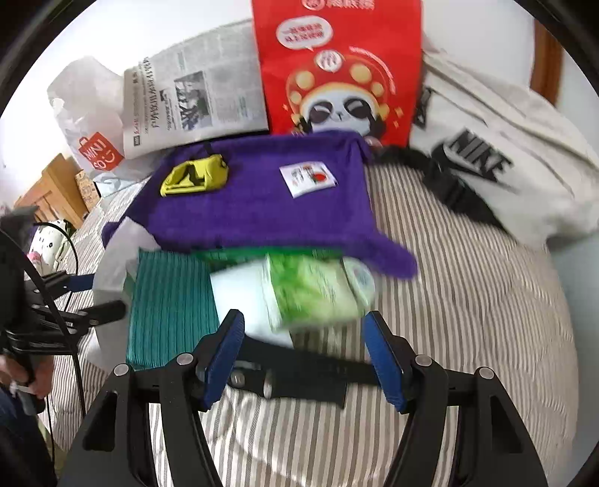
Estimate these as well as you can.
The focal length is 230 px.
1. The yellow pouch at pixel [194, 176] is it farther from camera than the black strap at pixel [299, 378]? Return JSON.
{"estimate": true}
